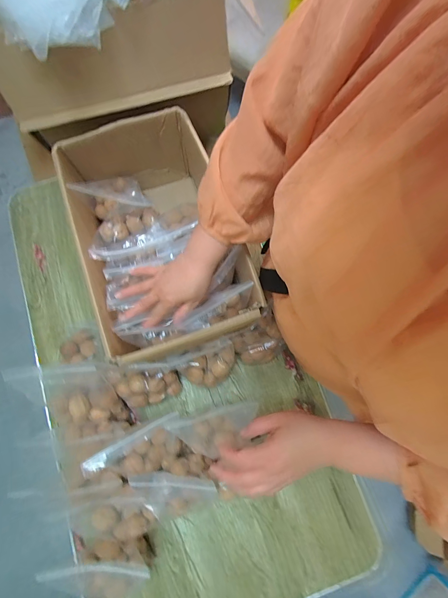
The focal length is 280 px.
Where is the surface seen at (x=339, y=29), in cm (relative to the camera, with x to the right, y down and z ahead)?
(7.4, -17.3, 17.7)

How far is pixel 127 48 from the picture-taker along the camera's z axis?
0.433m

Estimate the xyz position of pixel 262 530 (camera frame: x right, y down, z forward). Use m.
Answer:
(0.071, 0.424, 0.507)

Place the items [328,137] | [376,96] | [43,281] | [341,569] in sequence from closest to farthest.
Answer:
[376,96] → [328,137] → [341,569] → [43,281]

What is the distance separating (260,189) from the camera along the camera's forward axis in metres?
0.361

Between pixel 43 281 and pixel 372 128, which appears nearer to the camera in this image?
pixel 372 128

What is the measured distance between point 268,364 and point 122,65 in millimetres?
590

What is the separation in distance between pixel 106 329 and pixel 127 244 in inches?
6.34

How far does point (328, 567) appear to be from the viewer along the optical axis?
1.593ft

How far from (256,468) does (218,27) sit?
2.214ft

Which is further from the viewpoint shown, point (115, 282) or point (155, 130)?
point (155, 130)

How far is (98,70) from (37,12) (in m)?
0.087

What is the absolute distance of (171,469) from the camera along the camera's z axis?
0.470m

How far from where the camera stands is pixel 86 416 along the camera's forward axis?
1.575ft

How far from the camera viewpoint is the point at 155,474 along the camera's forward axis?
426 millimetres

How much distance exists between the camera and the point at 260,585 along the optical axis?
48.1cm

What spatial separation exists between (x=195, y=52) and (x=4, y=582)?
1.692 meters

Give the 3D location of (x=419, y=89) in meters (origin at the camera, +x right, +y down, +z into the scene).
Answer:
(0.107, -0.115, 0.151)

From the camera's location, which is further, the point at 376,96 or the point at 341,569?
the point at 341,569

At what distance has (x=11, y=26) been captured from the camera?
0.371m

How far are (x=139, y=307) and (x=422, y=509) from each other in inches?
16.66

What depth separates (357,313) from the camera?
20.7 cm

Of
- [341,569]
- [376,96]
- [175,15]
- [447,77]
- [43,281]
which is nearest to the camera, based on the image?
[447,77]
